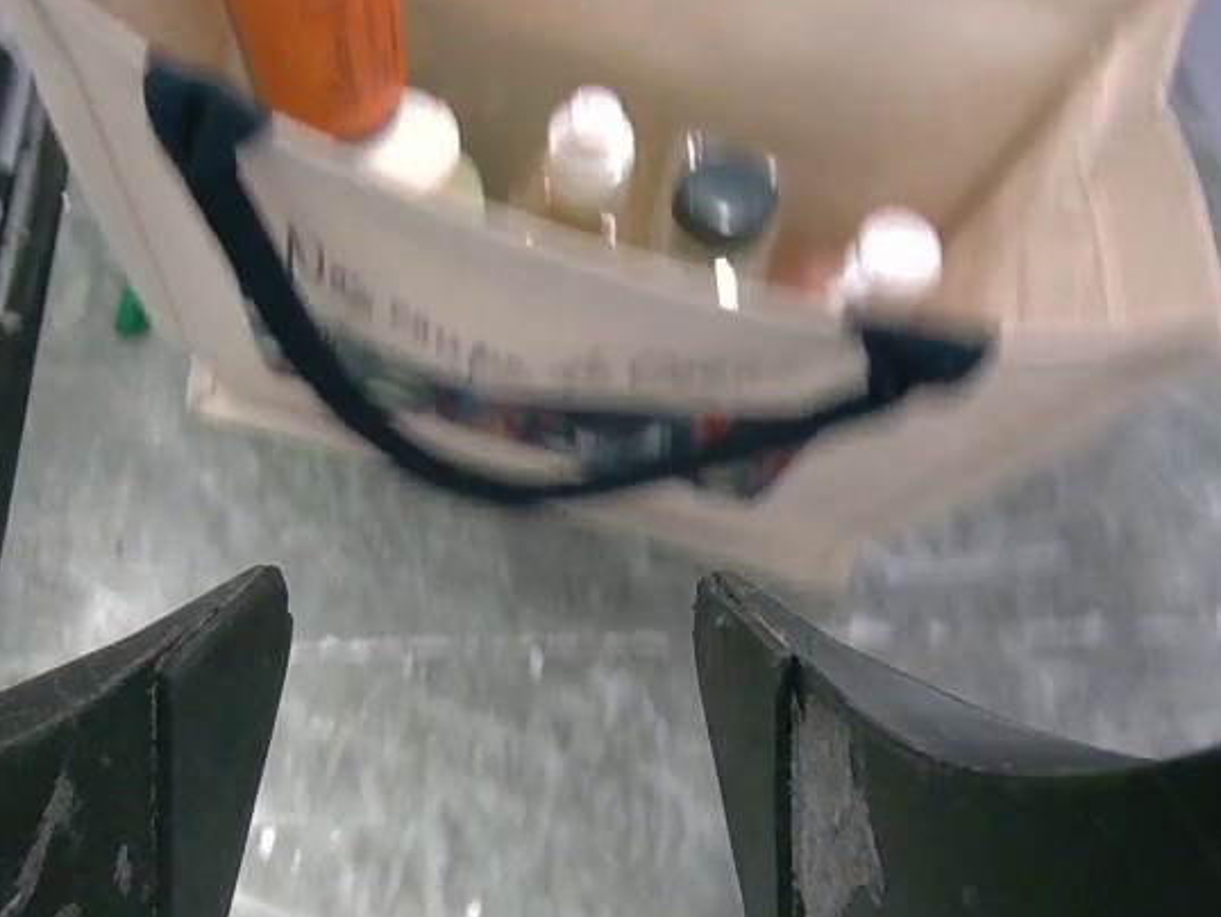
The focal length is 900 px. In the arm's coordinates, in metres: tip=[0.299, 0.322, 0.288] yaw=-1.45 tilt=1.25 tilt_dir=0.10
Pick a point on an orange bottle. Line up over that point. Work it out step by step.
Orange bottle: pixel (314, 7)
Where the gripper would land: (476, 730)
Gap right in the picture ~ -0.055 m
Gap up in the picture ~ 0.183 m
Picture right, in the arm's axes = (cos(yaw), sin(yaw)) = (cos(-1.45), sin(-1.45)) = (0.121, -0.993)
Picture up, in the arm's axes = (-sin(yaw), cos(yaw)) = (0.993, 0.121)
Move = gap right * picture right + gap up * picture up = -0.055 * (0.121, -0.993) + 0.183 * (0.993, 0.121) = (0.175, 0.077) m
Target = tip + move = (0.299, 0.322) + (0.175, 0.077) = (0.474, 0.399) m
Length of the move = sqrt(0.175**2 + 0.077**2) = 0.191 m
Lined up to begin with (within 0.02 m)? 0.191 >= 0.02, so no
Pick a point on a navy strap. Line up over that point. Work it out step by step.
Navy strap: pixel (203, 123)
Where the gripper would land: (476, 730)
Gap right in the picture ~ -0.074 m
Gap up in the picture ~ 0.122 m
Picture right, in the arm's axes = (cos(yaw), sin(yaw)) = (cos(-1.45), sin(-1.45)) = (0.121, -0.993)
Picture up, in the arm's axes = (-sin(yaw), cos(yaw)) = (0.993, 0.121)
Move = gap right * picture right + gap up * picture up = -0.074 * (0.121, -0.993) + 0.122 * (0.993, 0.121) = (0.112, 0.088) m
Target = tip + move = (0.299, 0.322) + (0.112, 0.088) = (0.411, 0.410) m
Length of the move = sqrt(0.112**2 + 0.088**2) = 0.142 m
Lined up to begin with (within 0.02 m)? 0.142 >= 0.02, so no
